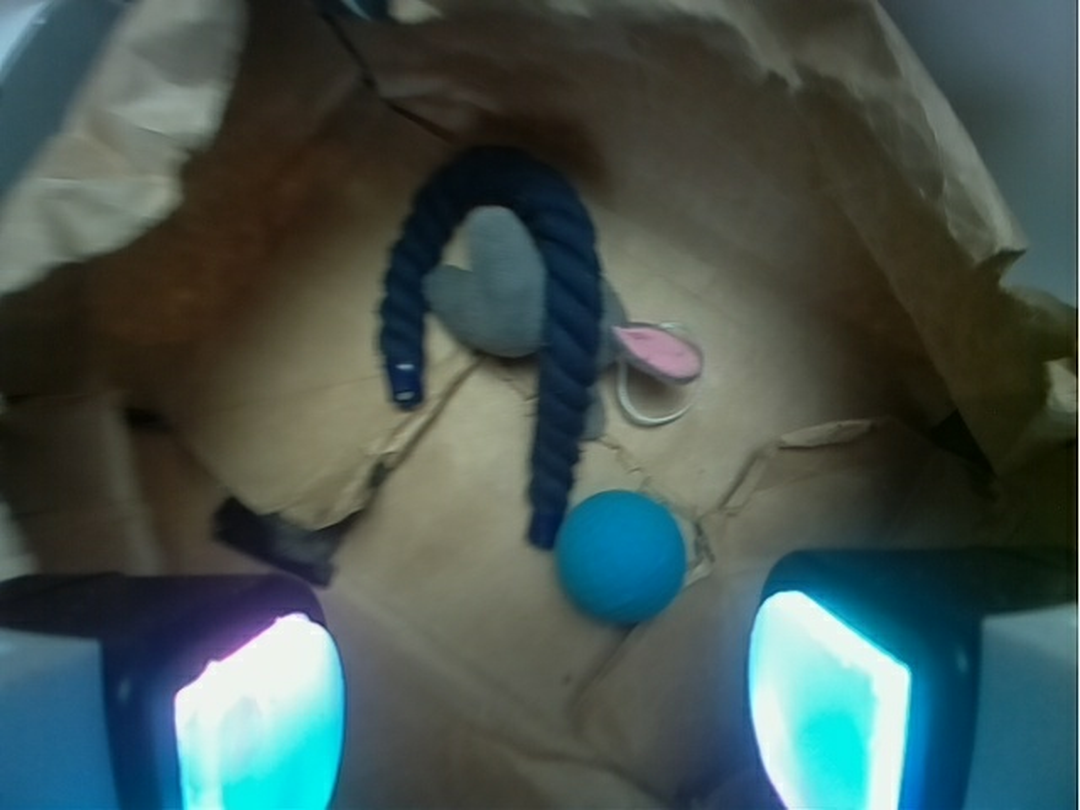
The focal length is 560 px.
Prompt: 0.082 m wide hole, the blue ball pass or not
(yes/no)
Response: Yes.

Prompt: Looking at this photo, what's the depth of the blue ball in m? Digits only.
Response: 0.162

